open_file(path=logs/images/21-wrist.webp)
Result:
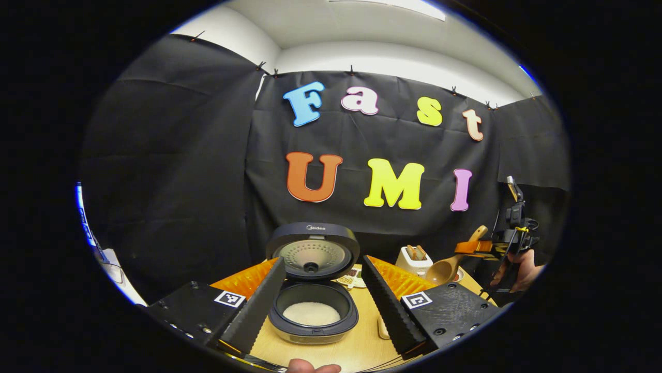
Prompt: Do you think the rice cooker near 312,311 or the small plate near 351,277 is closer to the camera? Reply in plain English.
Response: I'd say the rice cooker.

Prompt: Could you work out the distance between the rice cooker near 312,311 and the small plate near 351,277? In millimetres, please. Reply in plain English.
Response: It comes to 290 millimetres.

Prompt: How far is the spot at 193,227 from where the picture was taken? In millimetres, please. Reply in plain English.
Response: Roughly 585 millimetres.

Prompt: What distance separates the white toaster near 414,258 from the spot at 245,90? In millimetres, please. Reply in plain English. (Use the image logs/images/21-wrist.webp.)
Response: It comes to 1366 millimetres.

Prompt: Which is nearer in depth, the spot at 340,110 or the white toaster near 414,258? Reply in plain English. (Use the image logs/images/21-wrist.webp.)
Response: The white toaster near 414,258 is nearer the lens.

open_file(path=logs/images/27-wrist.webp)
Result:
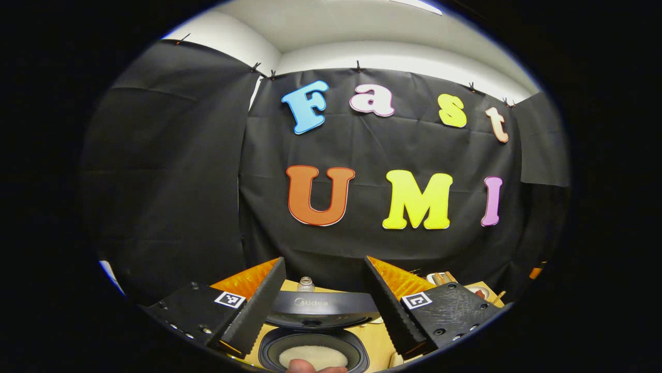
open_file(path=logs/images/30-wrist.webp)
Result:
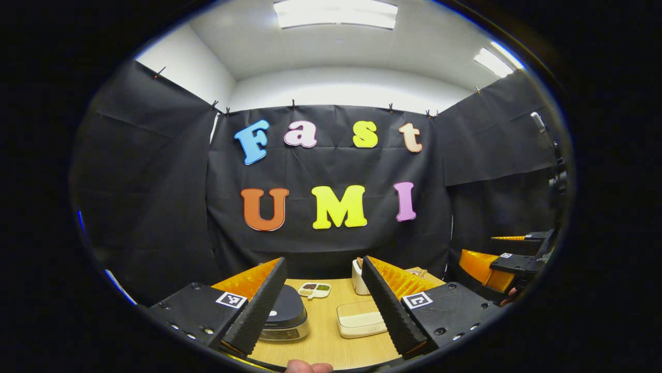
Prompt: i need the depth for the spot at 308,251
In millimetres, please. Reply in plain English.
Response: Around 945 millimetres.

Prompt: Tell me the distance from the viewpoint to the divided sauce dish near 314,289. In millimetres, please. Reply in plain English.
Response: About 677 millimetres from the camera.

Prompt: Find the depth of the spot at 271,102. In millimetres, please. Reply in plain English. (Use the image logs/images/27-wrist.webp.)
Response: 810 millimetres, roughly.

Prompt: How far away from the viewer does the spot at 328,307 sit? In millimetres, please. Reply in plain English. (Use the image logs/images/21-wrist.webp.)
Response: Around 410 millimetres.

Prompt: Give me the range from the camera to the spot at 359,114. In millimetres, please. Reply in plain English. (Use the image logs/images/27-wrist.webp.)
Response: I'd estimate 740 millimetres.

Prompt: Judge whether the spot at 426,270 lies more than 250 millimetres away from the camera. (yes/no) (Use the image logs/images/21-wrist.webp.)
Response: yes

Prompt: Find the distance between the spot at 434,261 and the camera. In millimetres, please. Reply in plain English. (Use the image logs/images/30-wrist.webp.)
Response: Its depth is about 878 millimetres.

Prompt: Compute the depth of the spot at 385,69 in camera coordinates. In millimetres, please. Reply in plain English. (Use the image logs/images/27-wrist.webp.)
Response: I'd estimate 684 millimetres.

